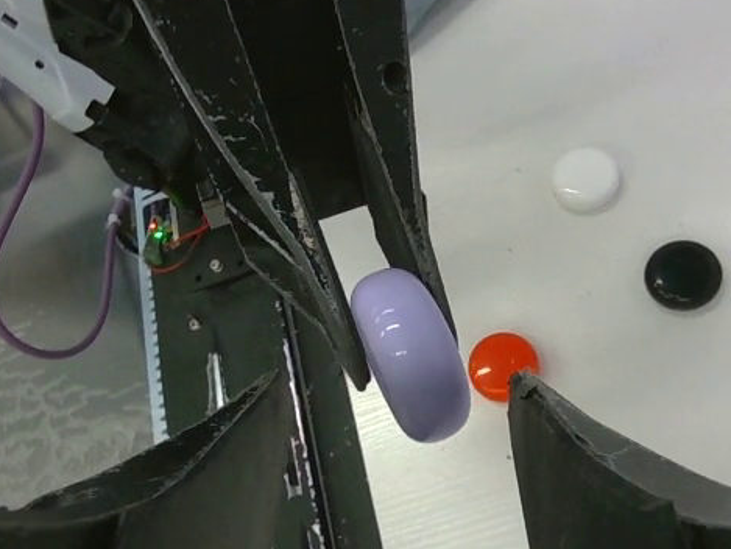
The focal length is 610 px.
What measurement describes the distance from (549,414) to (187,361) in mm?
441

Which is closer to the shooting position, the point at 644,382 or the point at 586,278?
the point at 644,382

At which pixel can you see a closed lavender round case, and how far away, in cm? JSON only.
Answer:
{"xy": [410, 353], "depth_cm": 14.7}

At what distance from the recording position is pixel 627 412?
38.8 centimetres

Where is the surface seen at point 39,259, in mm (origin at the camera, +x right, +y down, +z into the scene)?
(-314, -13, 608)

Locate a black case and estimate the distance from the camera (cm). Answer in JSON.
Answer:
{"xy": [681, 273], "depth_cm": 39.2}

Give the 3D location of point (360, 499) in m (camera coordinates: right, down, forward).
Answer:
(-0.003, 0.162, 0.430)

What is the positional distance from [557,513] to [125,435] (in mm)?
476

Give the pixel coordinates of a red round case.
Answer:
(502, 362)

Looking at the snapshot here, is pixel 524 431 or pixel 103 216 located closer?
pixel 524 431

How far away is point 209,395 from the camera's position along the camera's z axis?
1.607 ft

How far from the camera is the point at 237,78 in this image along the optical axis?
16.4 cm

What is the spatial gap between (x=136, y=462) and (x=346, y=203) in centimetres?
15.0

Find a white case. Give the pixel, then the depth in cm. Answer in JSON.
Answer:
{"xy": [586, 178], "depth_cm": 44.3}

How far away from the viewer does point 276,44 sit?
18.2 centimetres

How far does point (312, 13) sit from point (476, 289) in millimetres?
304

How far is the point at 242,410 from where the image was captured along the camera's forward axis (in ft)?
0.368

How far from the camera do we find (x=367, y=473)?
0.430 metres

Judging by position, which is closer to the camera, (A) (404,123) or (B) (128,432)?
(A) (404,123)

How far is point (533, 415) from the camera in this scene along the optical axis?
0.378 feet

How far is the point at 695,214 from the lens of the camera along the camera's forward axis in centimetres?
42.0
